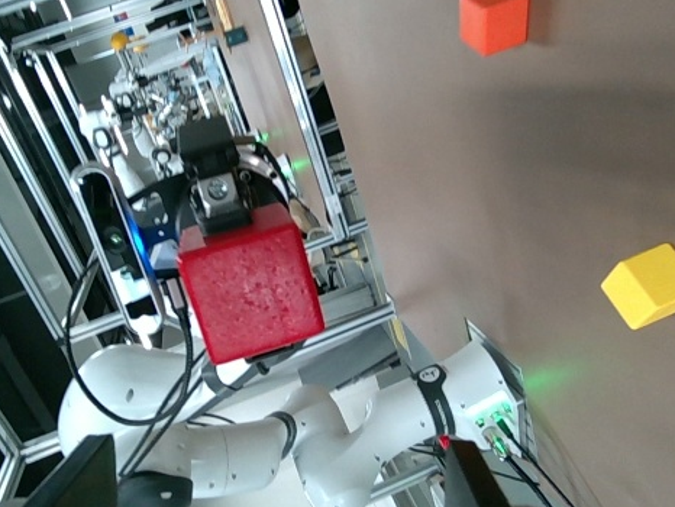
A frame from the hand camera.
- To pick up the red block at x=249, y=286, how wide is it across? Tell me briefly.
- The estimated width of the red block at x=249, y=286 is 1.8 inches.
